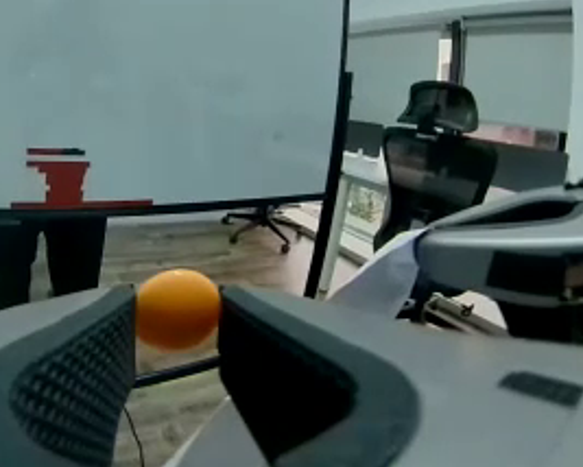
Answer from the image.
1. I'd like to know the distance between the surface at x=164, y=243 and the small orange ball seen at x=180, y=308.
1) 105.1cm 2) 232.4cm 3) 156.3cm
2)
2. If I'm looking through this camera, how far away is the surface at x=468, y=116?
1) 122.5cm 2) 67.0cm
1)
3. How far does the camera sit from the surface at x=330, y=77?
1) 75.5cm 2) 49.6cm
1)
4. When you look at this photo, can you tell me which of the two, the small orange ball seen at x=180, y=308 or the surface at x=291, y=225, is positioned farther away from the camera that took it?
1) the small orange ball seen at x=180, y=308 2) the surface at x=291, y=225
2)
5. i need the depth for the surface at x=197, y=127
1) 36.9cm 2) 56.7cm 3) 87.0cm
2)
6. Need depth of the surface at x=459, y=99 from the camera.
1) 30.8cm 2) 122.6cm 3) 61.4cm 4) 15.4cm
2)
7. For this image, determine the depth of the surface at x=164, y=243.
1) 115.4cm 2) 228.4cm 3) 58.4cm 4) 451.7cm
2)
